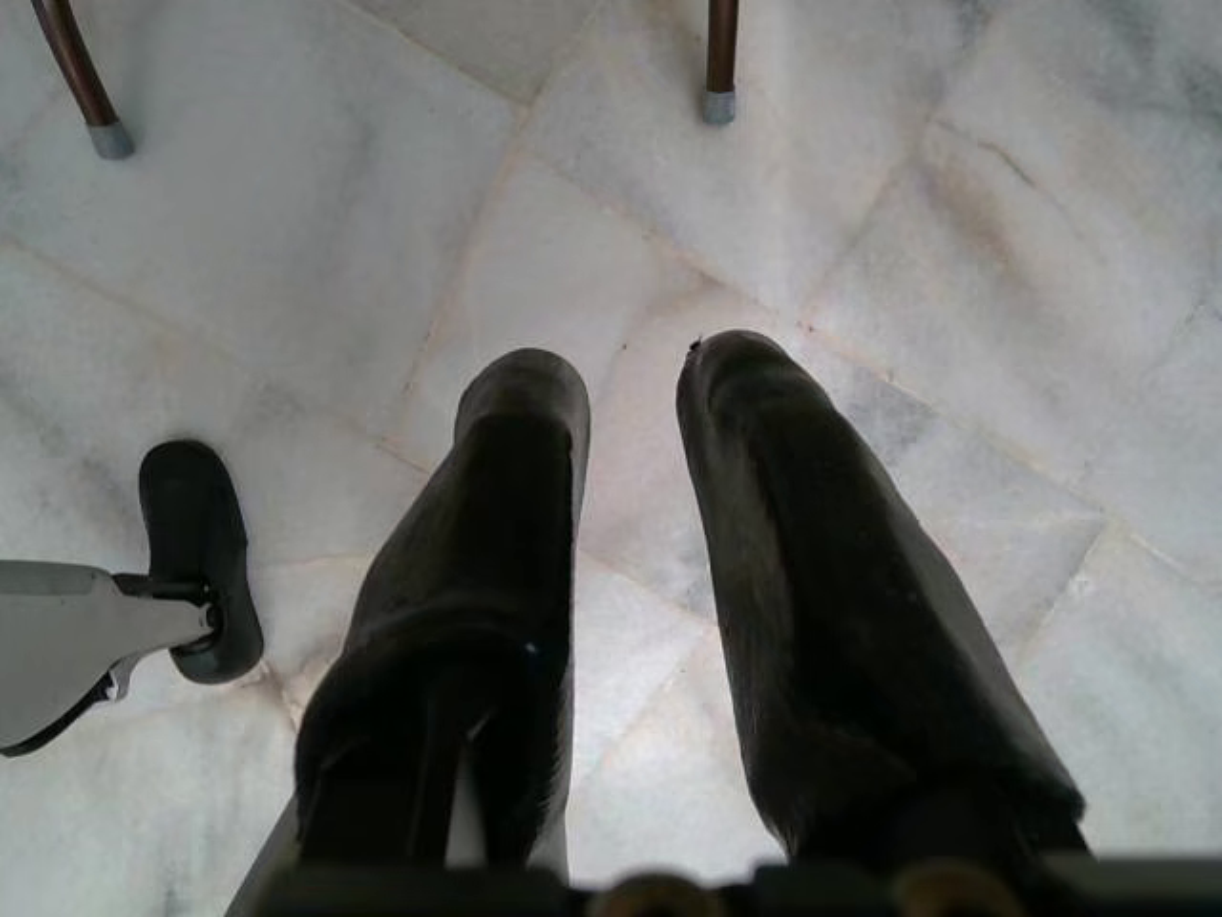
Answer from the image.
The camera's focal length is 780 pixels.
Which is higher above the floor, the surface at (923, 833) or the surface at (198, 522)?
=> the surface at (923, 833)
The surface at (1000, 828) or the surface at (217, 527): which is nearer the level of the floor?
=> the surface at (217, 527)
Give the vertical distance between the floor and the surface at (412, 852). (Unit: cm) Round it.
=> 58cm
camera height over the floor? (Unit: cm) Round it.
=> 65cm
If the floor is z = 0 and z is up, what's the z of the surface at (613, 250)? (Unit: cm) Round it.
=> 0cm
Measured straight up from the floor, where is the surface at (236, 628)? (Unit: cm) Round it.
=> 3cm
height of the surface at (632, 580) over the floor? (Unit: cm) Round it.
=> 0cm
